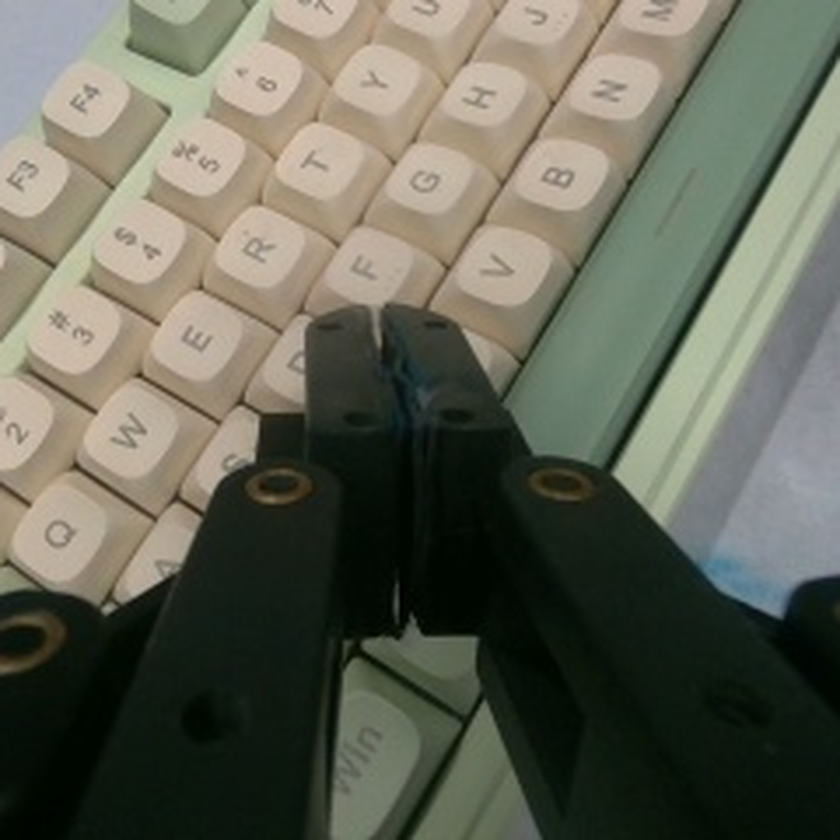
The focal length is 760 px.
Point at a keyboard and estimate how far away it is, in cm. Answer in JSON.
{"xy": [551, 166], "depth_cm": 12.3}
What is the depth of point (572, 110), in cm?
12.6
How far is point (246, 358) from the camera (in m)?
0.124
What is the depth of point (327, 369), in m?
0.093
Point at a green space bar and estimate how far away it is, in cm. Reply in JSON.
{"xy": [575, 397], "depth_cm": 11.0}
